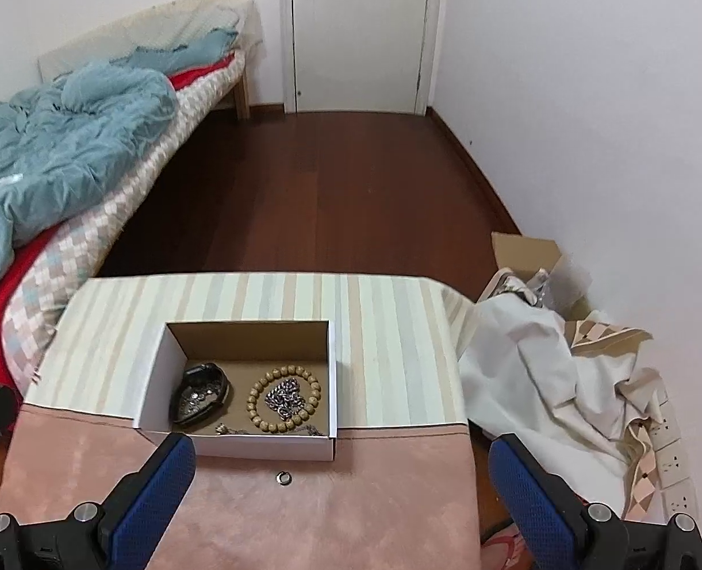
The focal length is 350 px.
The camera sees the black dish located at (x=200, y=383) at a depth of 14 in.
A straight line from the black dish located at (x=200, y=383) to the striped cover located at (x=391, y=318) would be 9 in long.
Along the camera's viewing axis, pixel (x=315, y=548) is 10 in out.
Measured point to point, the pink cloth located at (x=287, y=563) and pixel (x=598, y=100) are 44 in apart.
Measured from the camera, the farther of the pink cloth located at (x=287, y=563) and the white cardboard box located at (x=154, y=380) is the white cardboard box.
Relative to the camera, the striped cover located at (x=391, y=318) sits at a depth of 17 in.
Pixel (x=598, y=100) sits 26 in from the camera.
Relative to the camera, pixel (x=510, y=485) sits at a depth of 3 in.
